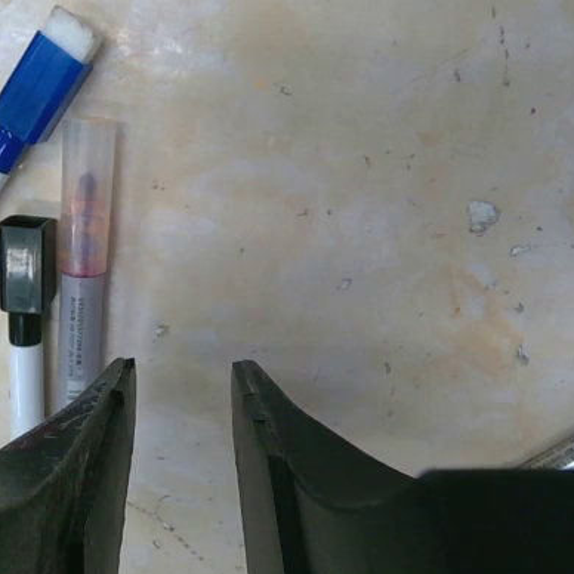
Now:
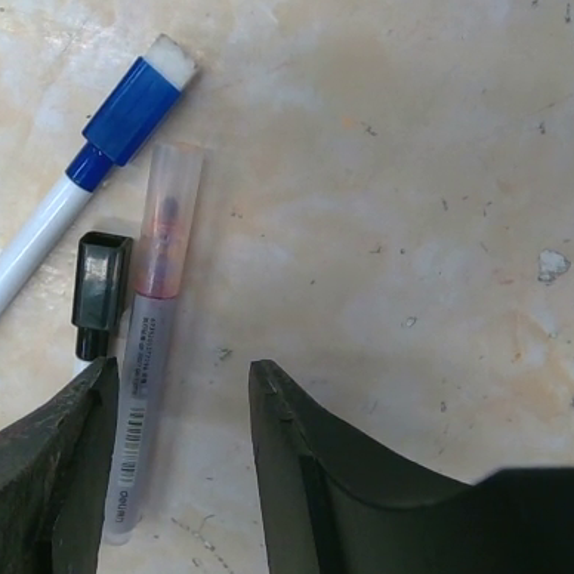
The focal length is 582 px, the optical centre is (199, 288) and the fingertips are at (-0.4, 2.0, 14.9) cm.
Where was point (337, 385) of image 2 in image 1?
[278, 354]
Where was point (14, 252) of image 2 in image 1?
out of view
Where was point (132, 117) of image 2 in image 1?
[37, 94]
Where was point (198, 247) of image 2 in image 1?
[122, 223]
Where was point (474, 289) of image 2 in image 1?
[405, 245]
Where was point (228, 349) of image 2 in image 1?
[164, 325]
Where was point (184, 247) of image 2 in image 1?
[106, 224]
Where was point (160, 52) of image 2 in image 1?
[57, 25]
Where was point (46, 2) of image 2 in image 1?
out of view
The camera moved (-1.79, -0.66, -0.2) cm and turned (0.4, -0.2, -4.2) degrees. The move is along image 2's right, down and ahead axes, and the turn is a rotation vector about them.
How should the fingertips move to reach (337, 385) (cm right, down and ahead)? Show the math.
Same point in image 1: (278, 354)
Lens distortion: small
Without the rotation = (278, 354) rotated by (-0.4, 0.2, 4.2) degrees = (275, 364)
Parallax in x = 275 - 337 = -62 px
Pixels from centre = 275 - 199 = 76 px
Depth = (focal length * move right - pixels from centre * move ahead) / parallax = (582 * (-1.79) - 76 * (-0.2)) / (-62) = (-1041.78 - (-15.2)) / (-62) = -1026.58 / (-62) = 16.6 cm
Right of the camera = (x - centre x) * depth / focal length = (337 - 199) * 16.6 / 582 = 3.9 cm
Down from the camera = (y - centre y) * depth / focal length = (385 - 288) * 16.6 / 582 = 2.8 cm
From the fingertips = (right, down, depth) - fingertips = (3.9, 2.8, 16.6) - (-0.4, 2.0, 14.9) = (4.3, 0.8, 1.7) cm
Between the fingers? maybe
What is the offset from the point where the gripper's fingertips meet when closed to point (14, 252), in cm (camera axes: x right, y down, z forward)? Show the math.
Same point in image 1: out of view, so can't triangulate
Depth ≈ 15.0 cm
Right of the camera = (x - centre x) * depth / focal length = (14 - 199) * 15.0 / 582 = -4.8 cm
Down from the camera = (y - centre y) * depth / focal length = (252 - 288) * 15.0 / 582 = -0.9 cm
From the fingertips = (right, down, depth) - fingertips = (-4.8, -0.9, 15.0) - (-0.4, 2.0, 14.9) = (-4.4, -2.9, 0.1) cm
Between the fingers? no
